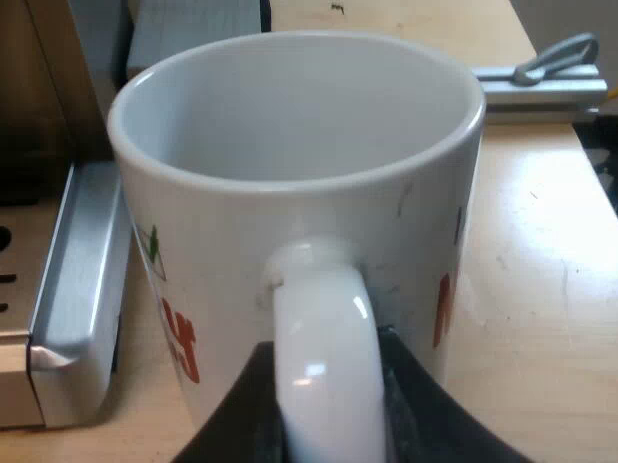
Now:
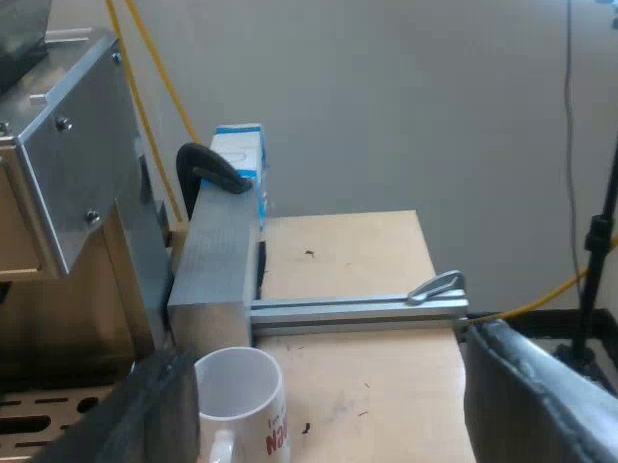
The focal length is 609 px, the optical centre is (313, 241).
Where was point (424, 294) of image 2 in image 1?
[542, 69]
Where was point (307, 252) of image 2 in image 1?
[333, 6]
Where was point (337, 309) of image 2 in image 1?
hidden
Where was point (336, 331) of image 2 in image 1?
hidden
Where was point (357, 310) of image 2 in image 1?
hidden
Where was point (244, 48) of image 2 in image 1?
out of view
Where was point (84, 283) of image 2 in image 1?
out of view
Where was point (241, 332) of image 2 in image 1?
hidden
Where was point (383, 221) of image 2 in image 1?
out of view
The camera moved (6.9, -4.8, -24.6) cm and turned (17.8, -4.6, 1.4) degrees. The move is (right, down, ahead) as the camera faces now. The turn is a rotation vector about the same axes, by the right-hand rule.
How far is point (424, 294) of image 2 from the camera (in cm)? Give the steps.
In image 1: (542, 69)
Lens distortion: small
Without the rotation = (542, 69) rotated by (-17.8, 4.6, -1.4) degrees = (588, 254)
Disparity in x = 588 - 424 = 164 px
Pixels from centre = 588 - 313 = 275 px
Depth = (focal length × move right - pixels from centre × move ahead) / disparity = (609 × 6.9 - 275 × (-24.6)) / 164 = (4202.1 - (-6765)) / 164 = 10967.1 / 164 = 66.9 cm
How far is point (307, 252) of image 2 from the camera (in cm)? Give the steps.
In image 1: (333, 6)
Lens distortion: small
Without the rotation = (333, 6) rotated by (-17.8, 4.6, -1.4) degrees = (376, 204)
Disparity in x = 376 - 307 = 69 px
Pixels from centre = 376 - 313 = 63 px
Depth = (focal length × move right - pixels from centre × move ahead) / disparity = (609 × 6.9 - 63 × (-24.6)) / 69 = (4202.1 - (-1549.8)) / 69 = 5751.9 / 69 = 83.4 cm
